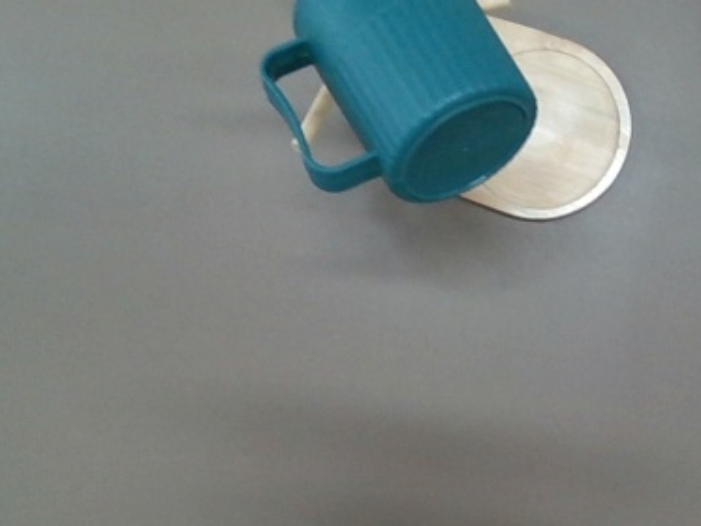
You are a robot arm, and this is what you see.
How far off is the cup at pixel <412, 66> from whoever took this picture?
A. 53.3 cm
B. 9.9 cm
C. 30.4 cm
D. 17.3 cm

C

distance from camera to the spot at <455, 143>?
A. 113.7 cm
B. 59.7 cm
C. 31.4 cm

C

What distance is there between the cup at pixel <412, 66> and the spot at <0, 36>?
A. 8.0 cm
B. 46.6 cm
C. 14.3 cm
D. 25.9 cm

B

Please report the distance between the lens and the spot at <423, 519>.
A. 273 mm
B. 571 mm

B

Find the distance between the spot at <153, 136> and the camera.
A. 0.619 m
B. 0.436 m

A

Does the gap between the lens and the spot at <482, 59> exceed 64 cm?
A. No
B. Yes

A

